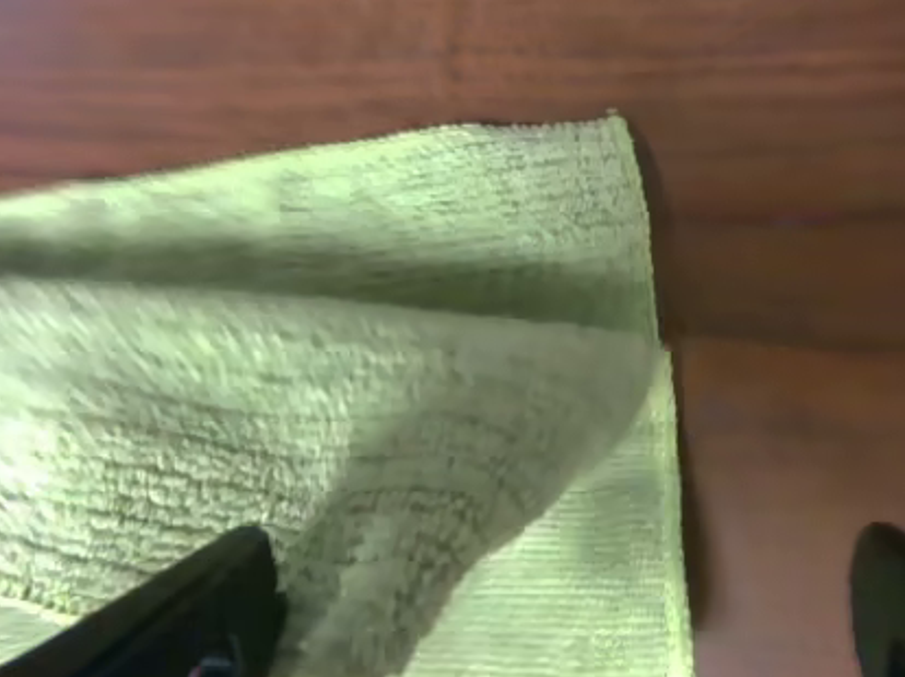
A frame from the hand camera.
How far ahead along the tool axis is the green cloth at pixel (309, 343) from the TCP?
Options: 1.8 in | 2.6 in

2.6 in

